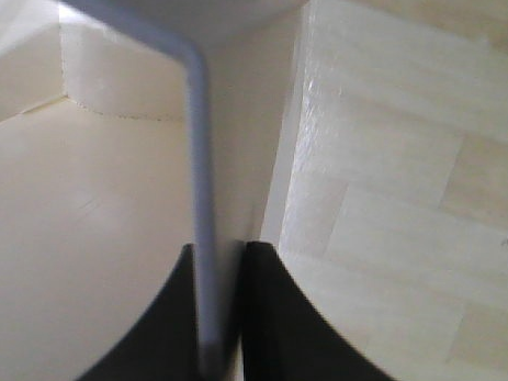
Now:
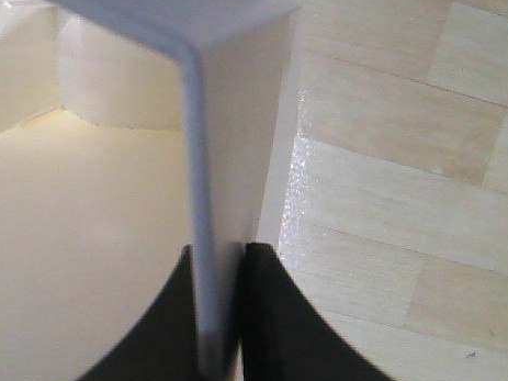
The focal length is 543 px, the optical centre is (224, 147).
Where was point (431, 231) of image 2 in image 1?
[473, 107]
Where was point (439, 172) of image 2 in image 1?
[485, 44]
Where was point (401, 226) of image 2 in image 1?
[442, 101]
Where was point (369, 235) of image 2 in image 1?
[408, 109]
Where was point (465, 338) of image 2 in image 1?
[502, 222]
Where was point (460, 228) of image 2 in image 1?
[503, 106]
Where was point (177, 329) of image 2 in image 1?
on the gripper
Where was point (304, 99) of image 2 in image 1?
out of view
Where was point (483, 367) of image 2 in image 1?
out of view
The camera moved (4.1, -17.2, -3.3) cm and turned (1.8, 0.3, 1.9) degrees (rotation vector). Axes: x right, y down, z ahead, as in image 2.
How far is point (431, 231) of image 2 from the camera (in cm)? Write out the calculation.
Same point in image 1: (473, 107)
Lens distortion: small
Without the rotation = (473, 107) rotated by (-1.8, -0.3, -1.9) degrees = (468, 116)
Disparity in y = 116 - 231 = -115 px
Pixels from centre = 116 - 147 = -31 px
Depth = (focal length * move down - pixels from centre * move ahead) / disparity = (543 * (-17.2) - (-31) * (-3.3)) / (-115) = (-9339.6 - 102.3) / (-115) = -9441.9 / (-115) = 82.1 cm
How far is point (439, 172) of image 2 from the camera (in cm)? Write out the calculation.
Same point in image 1: (485, 44)
Lens distortion: small
Without the rotation = (485, 44) rotated by (-1.8, -0.3, -1.9) degrees = (477, 53)
Disparity in y = 53 - 172 = -119 px
Pixels from centre = 53 - 147 = -94 px
Depth = (focal length * move down - pixels from centre * move ahead) / disparity = (543 * (-17.2) - (-94) * (-3.3)) / (-119) = (-9339.6 - 310.2) / (-119) = -9649.8 / (-119) = 81.1 cm
